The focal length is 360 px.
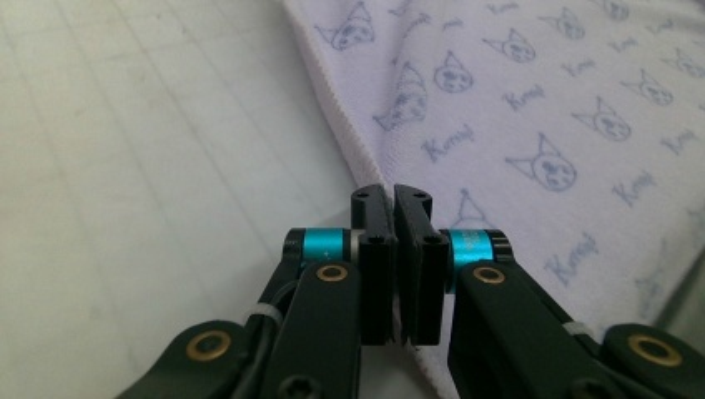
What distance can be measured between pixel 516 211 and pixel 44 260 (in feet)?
0.478

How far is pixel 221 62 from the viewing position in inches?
5.81

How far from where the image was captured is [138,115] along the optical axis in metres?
0.124

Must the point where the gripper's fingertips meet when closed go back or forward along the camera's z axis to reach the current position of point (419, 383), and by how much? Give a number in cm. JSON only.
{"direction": "back", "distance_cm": 3.0}

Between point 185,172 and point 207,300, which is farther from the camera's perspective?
point 185,172

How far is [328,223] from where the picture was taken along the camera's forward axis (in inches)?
4.51

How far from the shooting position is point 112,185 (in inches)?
4.24

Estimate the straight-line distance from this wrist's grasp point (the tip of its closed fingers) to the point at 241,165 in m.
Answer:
0.051

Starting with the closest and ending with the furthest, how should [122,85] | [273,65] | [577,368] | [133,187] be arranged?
[577,368]
[133,187]
[122,85]
[273,65]

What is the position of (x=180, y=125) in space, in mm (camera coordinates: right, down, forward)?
(-60, -26, 125)

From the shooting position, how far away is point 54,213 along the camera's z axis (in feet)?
0.326

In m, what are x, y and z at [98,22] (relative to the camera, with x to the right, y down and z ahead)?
(-0.104, -0.073, 0.147)

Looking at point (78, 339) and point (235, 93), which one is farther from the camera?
point (235, 93)

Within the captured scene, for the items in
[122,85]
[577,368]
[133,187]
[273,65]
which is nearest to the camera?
[577,368]

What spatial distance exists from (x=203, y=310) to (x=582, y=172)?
16.7 cm

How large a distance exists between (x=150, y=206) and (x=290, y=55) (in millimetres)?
90

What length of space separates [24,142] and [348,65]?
0.381ft

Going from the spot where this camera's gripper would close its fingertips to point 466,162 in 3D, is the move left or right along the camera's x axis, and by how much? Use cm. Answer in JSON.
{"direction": "right", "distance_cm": 3.4}

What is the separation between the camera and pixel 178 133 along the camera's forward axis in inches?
4.85

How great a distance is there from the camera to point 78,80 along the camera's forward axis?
0.418 feet

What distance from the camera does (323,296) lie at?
63 mm

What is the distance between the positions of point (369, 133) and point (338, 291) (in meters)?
0.077

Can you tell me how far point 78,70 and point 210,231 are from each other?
0.084 metres

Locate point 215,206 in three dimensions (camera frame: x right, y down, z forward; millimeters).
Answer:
(-42, 2, 111)

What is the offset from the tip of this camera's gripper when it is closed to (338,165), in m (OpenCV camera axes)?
(-0.014, -0.019, 0.008)

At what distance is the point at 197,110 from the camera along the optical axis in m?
0.131
